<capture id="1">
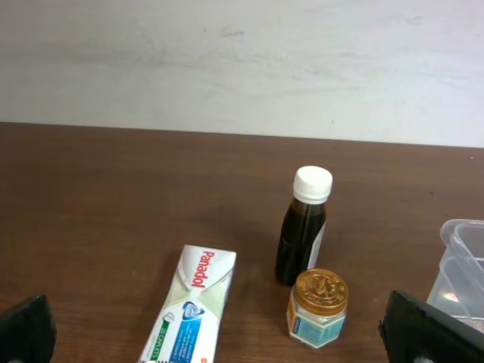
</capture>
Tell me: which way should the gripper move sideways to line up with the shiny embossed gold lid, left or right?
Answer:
right
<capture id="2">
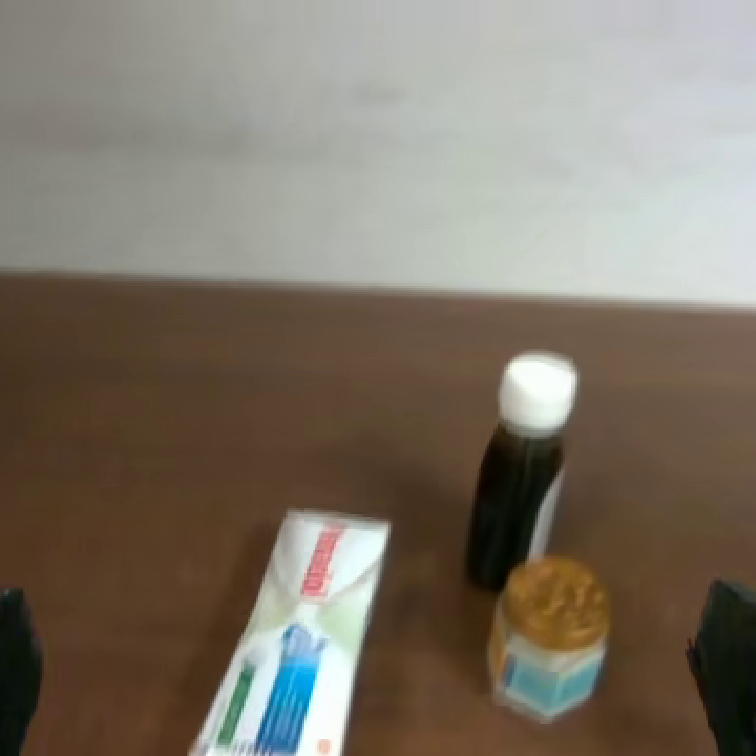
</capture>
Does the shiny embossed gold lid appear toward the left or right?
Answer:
right
